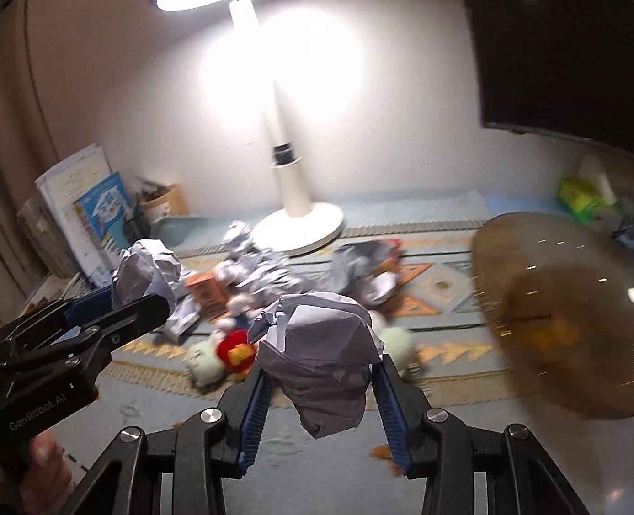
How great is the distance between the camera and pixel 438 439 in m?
0.061

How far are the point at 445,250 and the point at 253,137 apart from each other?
39.0 centimetres

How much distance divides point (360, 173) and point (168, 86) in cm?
43.3

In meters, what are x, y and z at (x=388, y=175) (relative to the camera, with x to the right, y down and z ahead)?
(0.130, -0.152, 0.493)

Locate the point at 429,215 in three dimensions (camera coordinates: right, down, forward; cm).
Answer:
(18.7, -7.3, 44.1)

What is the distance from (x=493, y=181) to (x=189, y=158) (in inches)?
23.98

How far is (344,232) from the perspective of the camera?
17.61 inches

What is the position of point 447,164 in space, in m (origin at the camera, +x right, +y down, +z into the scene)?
(0.234, -0.174, 0.455)

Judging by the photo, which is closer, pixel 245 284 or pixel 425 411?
pixel 425 411

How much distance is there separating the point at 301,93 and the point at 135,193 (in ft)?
1.505

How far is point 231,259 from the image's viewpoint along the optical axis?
0.463 m

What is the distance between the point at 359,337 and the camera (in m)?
0.100

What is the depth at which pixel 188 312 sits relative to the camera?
0.345 metres

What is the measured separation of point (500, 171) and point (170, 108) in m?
0.658

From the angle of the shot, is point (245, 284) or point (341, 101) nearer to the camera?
point (245, 284)

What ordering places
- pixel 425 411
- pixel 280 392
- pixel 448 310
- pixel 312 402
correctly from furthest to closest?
1. pixel 448 310
2. pixel 280 392
3. pixel 312 402
4. pixel 425 411

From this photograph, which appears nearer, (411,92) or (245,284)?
(245,284)

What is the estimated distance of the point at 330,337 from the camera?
0.098m

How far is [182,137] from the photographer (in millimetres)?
506

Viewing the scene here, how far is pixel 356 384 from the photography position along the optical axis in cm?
10.2

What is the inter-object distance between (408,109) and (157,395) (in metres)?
0.555

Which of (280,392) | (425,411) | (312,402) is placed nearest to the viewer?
(425,411)

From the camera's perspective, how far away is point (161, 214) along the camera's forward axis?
20.65 inches
